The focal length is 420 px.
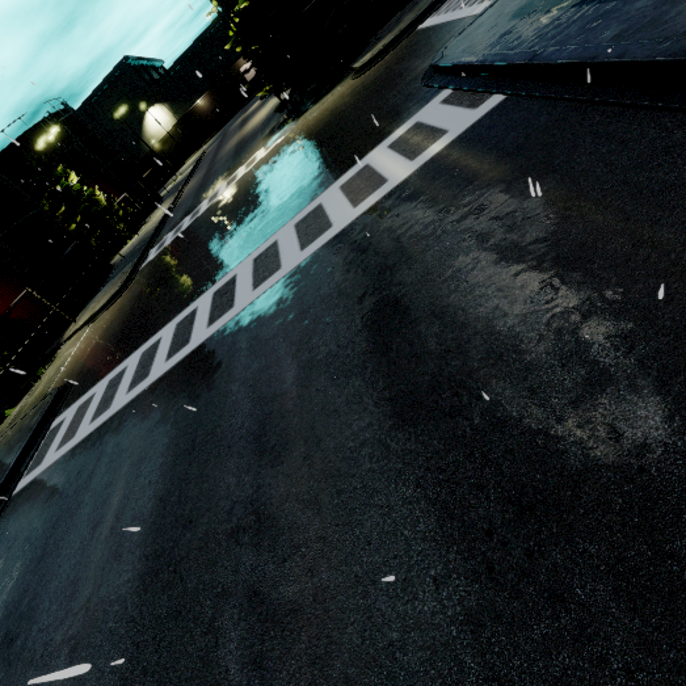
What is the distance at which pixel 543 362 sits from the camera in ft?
11.9

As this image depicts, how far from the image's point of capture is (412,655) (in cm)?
277

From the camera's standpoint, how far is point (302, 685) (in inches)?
120

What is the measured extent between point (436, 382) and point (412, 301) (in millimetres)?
1446

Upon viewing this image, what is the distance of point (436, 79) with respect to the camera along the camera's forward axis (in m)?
10.6

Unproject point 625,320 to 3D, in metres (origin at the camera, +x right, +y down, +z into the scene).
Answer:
(2.20, -0.18, 3.44)

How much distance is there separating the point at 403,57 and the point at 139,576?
17147mm

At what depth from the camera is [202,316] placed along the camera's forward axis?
33.5 feet

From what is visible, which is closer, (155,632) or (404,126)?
(155,632)

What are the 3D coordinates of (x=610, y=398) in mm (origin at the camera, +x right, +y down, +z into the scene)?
(1899, 393, 3113)

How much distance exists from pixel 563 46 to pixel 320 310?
557 centimetres

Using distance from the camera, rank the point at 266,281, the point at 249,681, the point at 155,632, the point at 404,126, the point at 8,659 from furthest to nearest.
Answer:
the point at 404,126 > the point at 266,281 > the point at 8,659 > the point at 155,632 > the point at 249,681

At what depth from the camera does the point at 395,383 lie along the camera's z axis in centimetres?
453

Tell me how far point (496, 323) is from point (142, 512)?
549 centimetres

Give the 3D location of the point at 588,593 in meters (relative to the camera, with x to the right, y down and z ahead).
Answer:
(1.39, 1.43, 2.47)

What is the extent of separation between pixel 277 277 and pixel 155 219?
1318 inches

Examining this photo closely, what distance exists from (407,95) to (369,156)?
9.52 feet

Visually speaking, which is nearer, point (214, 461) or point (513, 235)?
point (513, 235)

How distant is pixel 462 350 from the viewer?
168 inches

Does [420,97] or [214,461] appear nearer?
[214,461]

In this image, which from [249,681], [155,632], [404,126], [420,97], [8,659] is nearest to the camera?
[249,681]

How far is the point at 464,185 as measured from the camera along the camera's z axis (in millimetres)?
6403

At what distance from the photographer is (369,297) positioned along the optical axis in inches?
237
